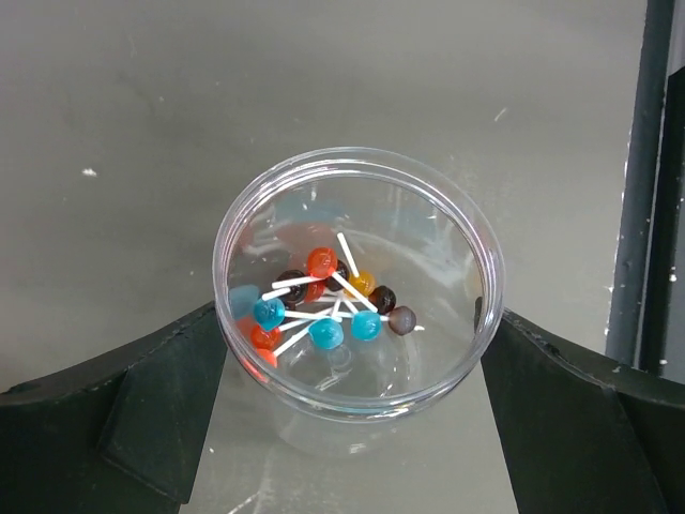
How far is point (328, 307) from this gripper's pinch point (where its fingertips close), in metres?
0.05

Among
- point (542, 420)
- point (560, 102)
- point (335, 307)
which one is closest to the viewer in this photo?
point (542, 420)

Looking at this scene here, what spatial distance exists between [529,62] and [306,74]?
14.0 centimetres

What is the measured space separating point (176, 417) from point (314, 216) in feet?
0.46

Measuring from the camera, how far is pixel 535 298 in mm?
244

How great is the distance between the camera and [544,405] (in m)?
0.10

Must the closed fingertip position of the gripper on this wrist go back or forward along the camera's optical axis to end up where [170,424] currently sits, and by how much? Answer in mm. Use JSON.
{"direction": "back", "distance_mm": 47}

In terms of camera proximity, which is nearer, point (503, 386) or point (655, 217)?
point (503, 386)

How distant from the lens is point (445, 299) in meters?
0.23

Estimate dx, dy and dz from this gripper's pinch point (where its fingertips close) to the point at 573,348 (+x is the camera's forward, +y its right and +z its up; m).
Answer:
(-0.051, 0.053, -0.002)

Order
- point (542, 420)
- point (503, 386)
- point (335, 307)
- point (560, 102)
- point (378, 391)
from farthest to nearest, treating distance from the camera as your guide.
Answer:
point (560, 102) > point (378, 391) > point (335, 307) > point (503, 386) > point (542, 420)

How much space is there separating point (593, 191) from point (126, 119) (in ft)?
0.89

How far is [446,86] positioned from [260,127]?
11.2 centimetres

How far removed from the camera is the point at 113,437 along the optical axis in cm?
7.9

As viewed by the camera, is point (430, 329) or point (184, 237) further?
point (430, 329)

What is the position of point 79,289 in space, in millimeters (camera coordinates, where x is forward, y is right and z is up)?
(198, -129, -15)

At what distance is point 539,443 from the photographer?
9.7 centimetres

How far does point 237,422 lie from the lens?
0.677 feet

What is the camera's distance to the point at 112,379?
8.1 centimetres

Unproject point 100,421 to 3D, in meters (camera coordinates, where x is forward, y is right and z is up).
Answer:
(0.075, -0.045, -0.030)

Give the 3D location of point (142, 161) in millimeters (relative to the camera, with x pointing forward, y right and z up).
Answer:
(209, -103, 49)

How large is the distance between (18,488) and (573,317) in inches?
10.28

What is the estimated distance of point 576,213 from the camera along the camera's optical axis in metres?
0.26

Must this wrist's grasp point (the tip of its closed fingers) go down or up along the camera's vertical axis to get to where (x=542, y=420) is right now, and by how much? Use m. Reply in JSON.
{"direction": "down", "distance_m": 0.019}

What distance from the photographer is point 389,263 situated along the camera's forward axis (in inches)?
9.24

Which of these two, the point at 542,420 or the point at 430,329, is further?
the point at 430,329

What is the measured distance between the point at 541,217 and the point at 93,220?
9.63 inches
